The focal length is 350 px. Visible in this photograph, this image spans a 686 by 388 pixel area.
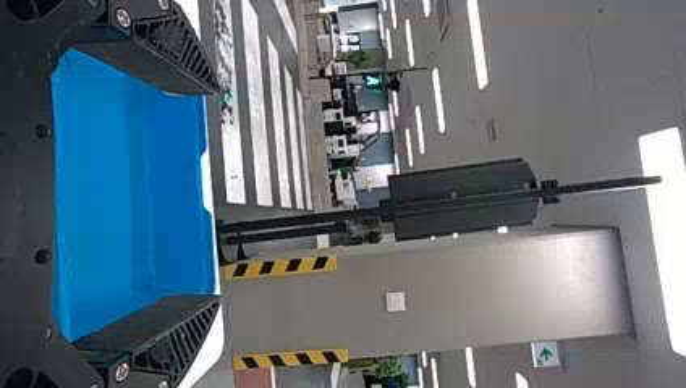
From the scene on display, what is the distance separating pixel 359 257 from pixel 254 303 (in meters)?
0.798

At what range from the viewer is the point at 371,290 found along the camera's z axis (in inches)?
94.32

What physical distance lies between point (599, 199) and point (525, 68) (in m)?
1.533

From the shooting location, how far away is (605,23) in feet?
7.382

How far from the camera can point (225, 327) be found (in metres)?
2.434

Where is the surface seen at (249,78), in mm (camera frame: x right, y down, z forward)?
(-983, -1140, 3498)

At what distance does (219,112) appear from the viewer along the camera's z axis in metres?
2.665

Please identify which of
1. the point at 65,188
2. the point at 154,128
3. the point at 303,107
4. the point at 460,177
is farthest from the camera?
the point at 303,107

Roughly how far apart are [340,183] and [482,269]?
7.156 meters

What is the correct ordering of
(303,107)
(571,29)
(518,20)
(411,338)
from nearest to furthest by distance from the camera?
(411,338) < (571,29) < (518,20) < (303,107)

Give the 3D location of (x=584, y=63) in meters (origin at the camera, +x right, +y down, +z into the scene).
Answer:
(1.688, -0.920, 2.487)

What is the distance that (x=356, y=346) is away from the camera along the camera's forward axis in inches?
93.26

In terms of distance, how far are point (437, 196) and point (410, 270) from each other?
84.9cm

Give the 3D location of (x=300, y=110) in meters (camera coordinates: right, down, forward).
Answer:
(-0.885, -1.498, 6.438)

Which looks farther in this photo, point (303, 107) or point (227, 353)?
point (303, 107)

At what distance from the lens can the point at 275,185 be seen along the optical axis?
4.107 meters

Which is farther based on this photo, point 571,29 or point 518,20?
point 518,20

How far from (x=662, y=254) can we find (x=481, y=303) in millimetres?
1028

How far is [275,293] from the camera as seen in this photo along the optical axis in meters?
2.437

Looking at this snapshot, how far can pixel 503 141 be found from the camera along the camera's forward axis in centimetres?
403.4

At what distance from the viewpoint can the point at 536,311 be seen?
2.310 meters

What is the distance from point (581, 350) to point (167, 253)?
133.86 inches

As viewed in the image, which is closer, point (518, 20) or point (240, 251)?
point (240, 251)
